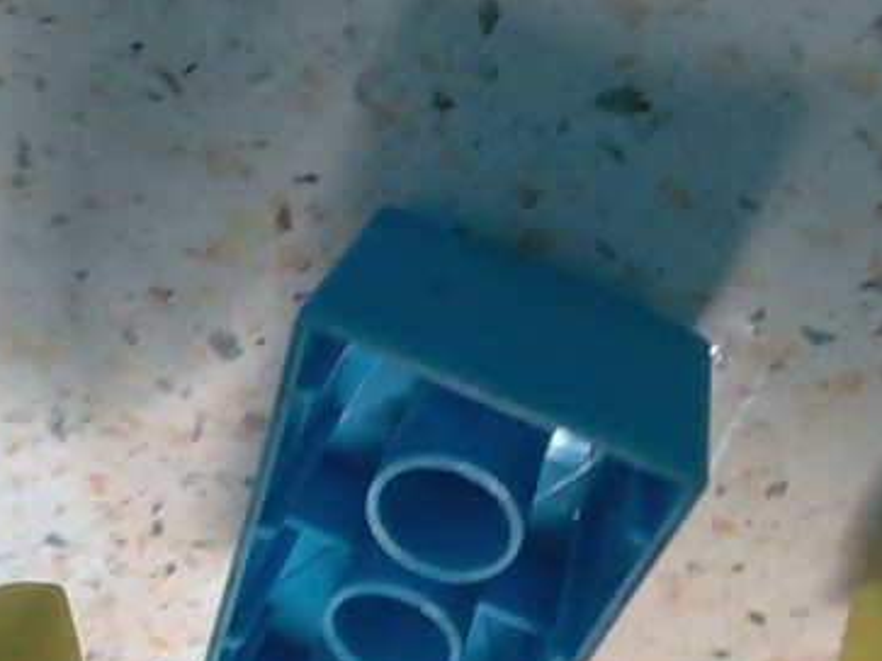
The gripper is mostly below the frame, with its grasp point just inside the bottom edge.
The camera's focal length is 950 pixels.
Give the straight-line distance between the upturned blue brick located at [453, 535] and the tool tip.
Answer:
1.7 cm
